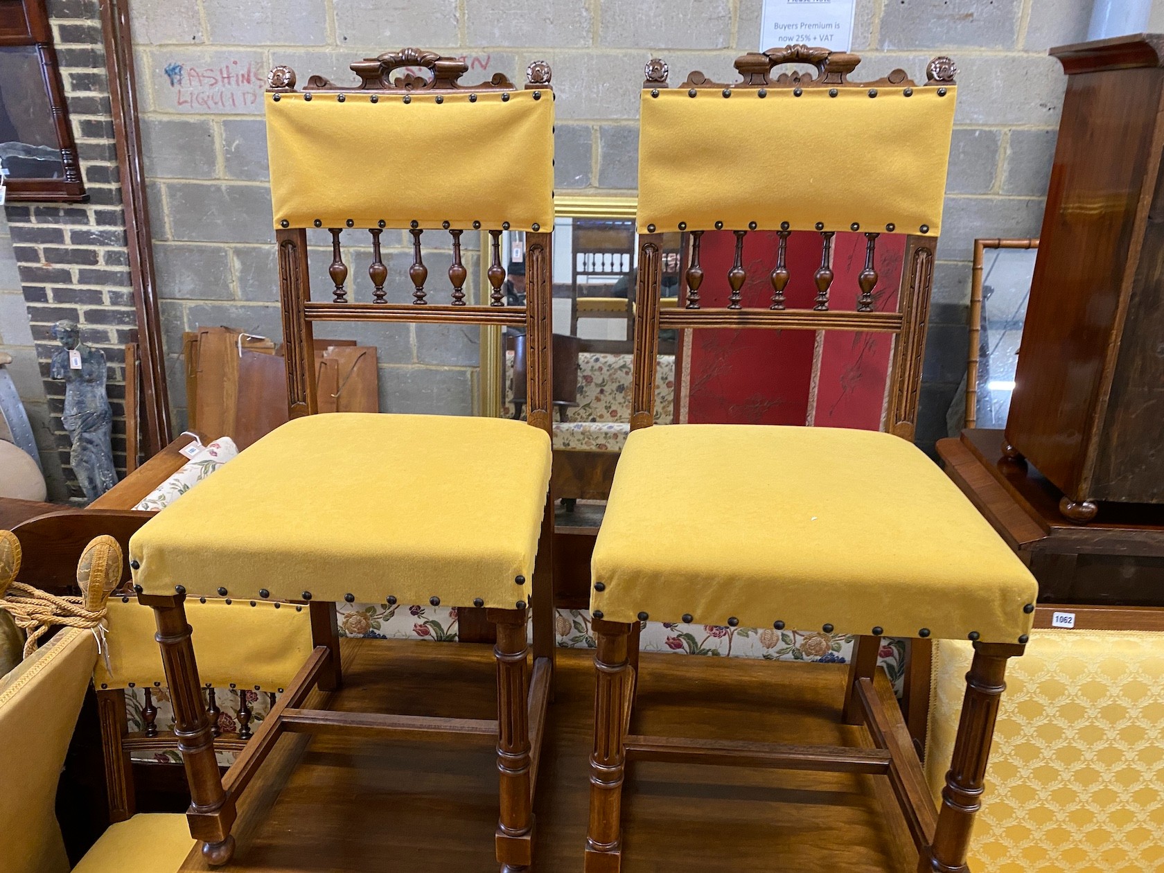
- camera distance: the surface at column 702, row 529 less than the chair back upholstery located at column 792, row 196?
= yes
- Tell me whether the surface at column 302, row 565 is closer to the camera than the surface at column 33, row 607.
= yes
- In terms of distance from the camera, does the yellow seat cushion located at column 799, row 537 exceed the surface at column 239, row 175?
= no
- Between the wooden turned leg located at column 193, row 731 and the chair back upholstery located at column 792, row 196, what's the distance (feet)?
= 3.4
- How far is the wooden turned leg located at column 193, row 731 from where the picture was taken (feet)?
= 4.3
